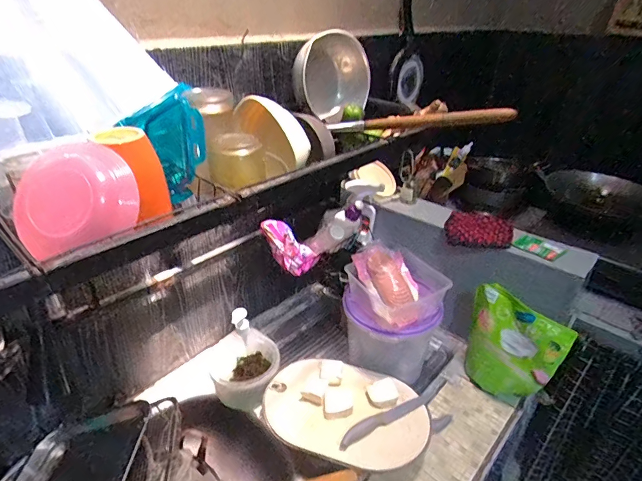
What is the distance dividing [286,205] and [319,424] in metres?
0.49

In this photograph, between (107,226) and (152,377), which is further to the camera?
(152,377)

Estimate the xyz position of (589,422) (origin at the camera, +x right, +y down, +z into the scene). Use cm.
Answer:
(78.4, 53.2, 116.2)

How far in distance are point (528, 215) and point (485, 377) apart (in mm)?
873

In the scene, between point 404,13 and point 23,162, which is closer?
point 23,162

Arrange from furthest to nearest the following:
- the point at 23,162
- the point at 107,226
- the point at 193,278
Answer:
the point at 193,278, the point at 23,162, the point at 107,226

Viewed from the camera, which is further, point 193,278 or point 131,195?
point 193,278

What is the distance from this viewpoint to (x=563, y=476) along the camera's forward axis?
127.5 centimetres

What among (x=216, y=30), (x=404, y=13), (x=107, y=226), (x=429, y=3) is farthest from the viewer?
(x=429, y=3)

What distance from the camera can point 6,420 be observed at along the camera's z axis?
0.67m

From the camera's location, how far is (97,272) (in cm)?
71.4

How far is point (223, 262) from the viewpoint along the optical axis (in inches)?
35.95

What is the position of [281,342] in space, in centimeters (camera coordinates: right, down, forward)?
(-10.0, 26.0, 101.7)

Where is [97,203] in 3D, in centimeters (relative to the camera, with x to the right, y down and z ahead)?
(-21.5, -3.6, 38.4)

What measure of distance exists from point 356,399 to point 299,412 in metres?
0.11

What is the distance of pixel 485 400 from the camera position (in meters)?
0.85

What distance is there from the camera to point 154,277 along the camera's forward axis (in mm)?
756

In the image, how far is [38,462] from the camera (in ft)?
2.25

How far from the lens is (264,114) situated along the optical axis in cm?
53.1

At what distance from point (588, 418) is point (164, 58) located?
4.608ft

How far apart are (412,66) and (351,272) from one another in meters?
0.60

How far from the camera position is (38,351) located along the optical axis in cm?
70.4

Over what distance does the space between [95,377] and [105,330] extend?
0.294 feet
